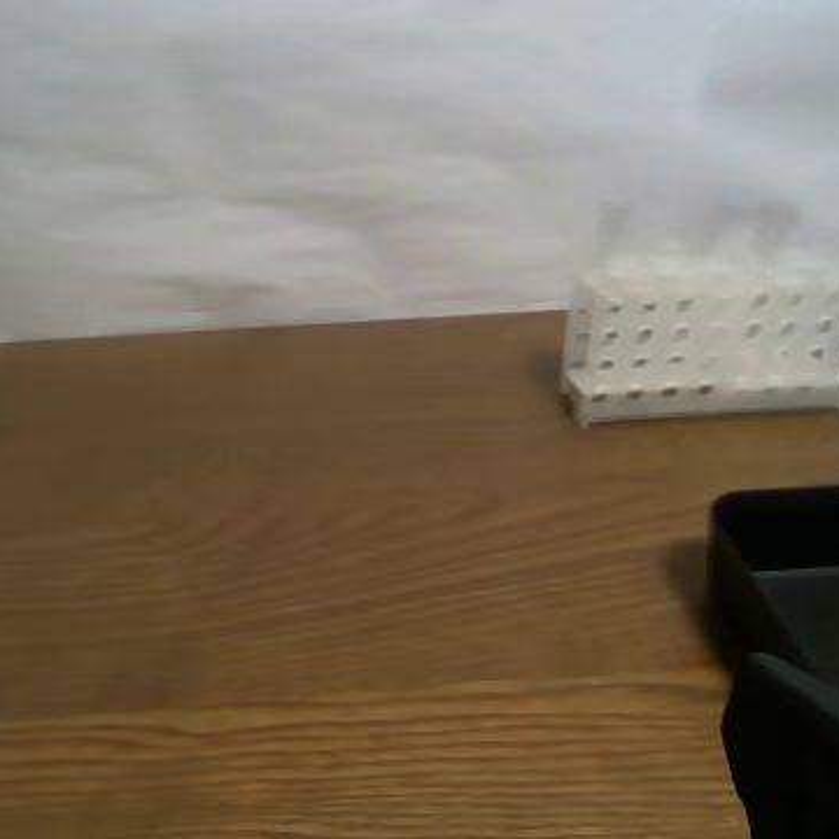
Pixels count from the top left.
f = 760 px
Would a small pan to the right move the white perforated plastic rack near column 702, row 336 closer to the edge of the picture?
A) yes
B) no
B
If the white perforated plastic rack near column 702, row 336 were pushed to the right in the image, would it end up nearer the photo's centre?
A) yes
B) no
B
